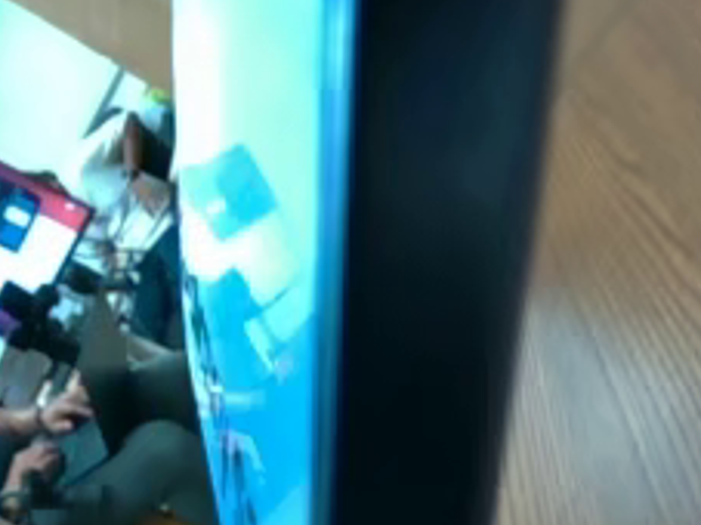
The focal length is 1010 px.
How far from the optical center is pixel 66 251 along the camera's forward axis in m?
2.87

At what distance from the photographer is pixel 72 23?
0.88 metres

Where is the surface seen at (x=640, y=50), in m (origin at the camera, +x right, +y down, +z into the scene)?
(0.216, -0.157, 0.780)

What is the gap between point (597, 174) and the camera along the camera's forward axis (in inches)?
29.14

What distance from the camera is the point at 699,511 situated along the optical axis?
1.589 feet

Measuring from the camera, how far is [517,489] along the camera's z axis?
62.4cm

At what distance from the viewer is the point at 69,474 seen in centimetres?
200.6

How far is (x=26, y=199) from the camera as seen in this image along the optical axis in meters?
2.96

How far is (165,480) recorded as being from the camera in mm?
1881

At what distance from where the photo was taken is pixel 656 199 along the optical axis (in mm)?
655
